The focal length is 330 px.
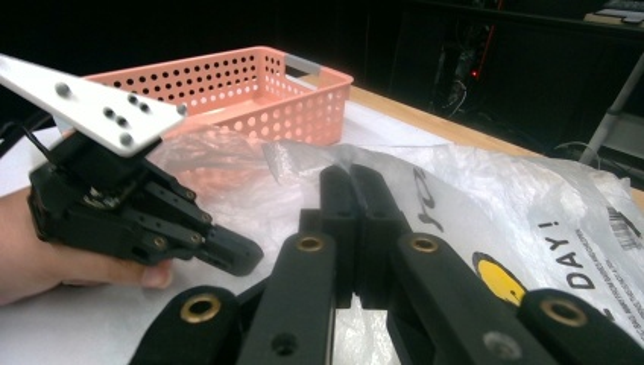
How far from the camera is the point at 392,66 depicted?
1.385 meters

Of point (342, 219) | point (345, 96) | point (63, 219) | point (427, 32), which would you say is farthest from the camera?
point (427, 32)

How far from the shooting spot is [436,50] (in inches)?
59.02

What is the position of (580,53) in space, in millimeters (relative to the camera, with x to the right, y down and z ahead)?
(1073, -530, 1354)

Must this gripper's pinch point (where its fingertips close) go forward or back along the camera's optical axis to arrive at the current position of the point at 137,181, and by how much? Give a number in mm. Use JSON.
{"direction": "forward", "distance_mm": 97}

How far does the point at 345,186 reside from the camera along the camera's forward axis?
98 mm

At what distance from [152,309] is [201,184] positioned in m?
0.112

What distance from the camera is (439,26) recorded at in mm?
1427

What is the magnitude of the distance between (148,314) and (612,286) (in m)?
0.328

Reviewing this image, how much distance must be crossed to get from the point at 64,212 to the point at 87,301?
0.102m

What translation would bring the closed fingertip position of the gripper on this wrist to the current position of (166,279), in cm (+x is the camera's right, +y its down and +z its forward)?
(-10.9, 5.6, 9.9)

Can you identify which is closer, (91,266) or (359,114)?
(91,266)

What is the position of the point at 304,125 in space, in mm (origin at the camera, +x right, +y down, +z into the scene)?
(-20, -66, 387)

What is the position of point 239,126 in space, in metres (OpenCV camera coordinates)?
(-0.081, -0.054, 0.325)

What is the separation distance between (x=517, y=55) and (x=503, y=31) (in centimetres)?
15.4

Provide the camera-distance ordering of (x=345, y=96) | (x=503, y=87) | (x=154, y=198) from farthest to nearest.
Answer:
(x=503, y=87) → (x=345, y=96) → (x=154, y=198)

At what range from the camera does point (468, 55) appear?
1.797 meters

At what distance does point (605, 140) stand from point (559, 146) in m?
0.166

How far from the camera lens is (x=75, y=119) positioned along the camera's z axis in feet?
0.512

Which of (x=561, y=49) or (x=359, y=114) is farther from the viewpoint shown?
(x=561, y=49)

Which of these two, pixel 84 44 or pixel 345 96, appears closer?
pixel 345 96

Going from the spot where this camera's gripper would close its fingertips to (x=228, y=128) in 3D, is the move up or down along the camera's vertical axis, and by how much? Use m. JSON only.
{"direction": "up", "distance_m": 0.058}

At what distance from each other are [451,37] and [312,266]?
79.57 inches

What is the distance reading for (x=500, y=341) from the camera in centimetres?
4.7

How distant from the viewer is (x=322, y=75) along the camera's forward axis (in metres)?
0.430

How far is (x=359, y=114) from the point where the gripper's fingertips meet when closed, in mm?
421

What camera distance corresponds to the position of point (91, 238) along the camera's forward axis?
182 mm
